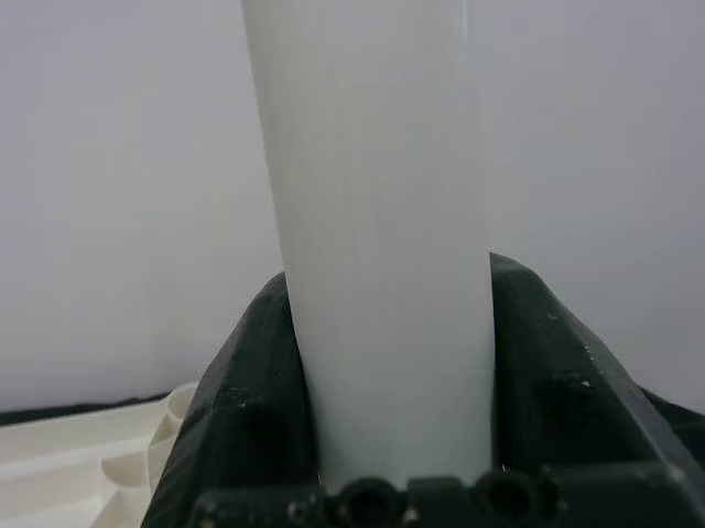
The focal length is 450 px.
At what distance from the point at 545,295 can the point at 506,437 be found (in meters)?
0.022

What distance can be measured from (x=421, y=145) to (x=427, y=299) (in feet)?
0.069

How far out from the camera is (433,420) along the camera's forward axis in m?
0.065

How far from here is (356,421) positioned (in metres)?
0.066

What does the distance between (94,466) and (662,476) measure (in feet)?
1.327

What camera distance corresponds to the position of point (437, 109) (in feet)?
0.200

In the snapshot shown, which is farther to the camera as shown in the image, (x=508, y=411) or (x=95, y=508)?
(x=95, y=508)

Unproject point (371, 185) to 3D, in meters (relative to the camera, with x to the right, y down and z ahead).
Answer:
(0.002, -0.010, 0.061)

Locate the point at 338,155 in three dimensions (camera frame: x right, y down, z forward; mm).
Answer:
(-2, -14, 61)

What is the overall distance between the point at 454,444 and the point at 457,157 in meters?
0.042

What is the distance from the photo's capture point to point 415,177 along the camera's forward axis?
61 millimetres

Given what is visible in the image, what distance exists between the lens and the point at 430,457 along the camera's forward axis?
2.60 inches

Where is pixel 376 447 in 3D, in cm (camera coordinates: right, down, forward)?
(0.3, 2.7, 6.6)

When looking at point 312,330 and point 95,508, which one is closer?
point 312,330

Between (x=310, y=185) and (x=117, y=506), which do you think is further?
(x=117, y=506)

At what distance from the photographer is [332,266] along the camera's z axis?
63mm

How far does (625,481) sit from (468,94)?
5.5 centimetres

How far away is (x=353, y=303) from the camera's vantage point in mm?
63

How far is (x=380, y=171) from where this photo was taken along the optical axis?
0.061m

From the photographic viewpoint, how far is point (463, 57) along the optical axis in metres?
0.063
